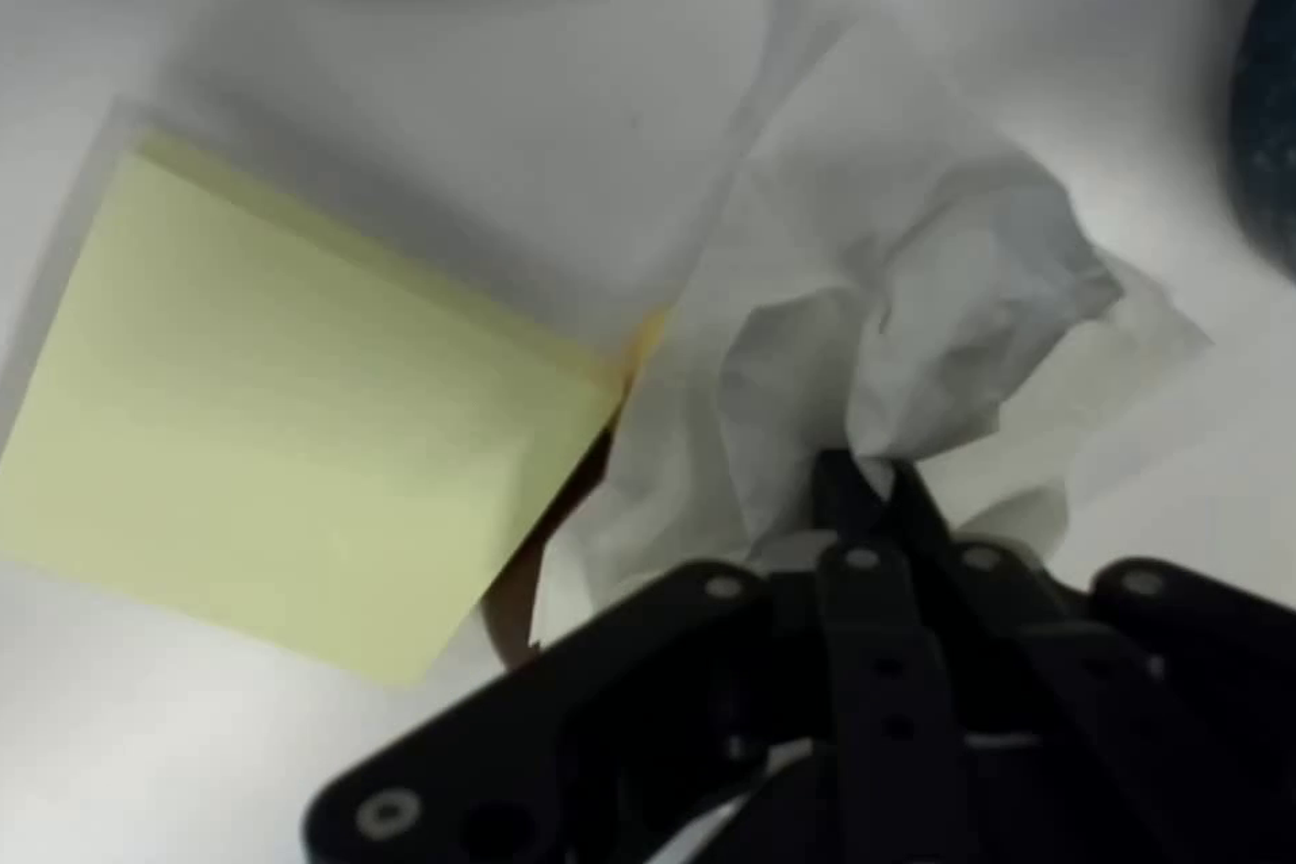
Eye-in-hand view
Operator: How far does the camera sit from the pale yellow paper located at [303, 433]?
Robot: The camera is 15.8 centimetres from the pale yellow paper located at [303, 433].
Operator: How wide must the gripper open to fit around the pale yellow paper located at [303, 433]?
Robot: It measures about 7.8 centimetres.
